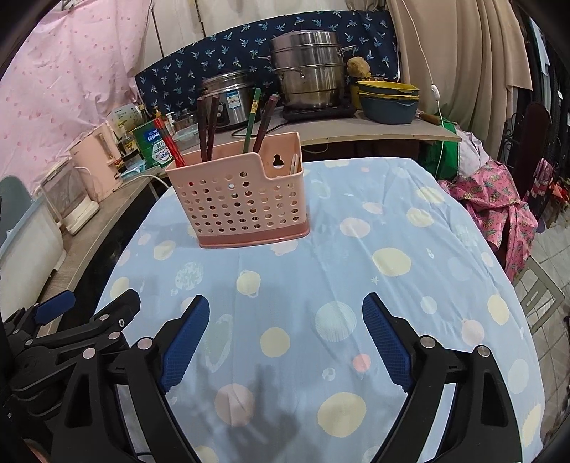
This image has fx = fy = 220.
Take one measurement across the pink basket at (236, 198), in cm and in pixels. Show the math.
Actual span ~ 15.7 cm
Opposite edges: (230, 142), (248, 245)
Span in the image = sqrt((248 - 230)**2 + (245 - 142)**2) = 105 px
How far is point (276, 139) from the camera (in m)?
0.29
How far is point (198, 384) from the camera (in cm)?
19.0
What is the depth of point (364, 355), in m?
0.19
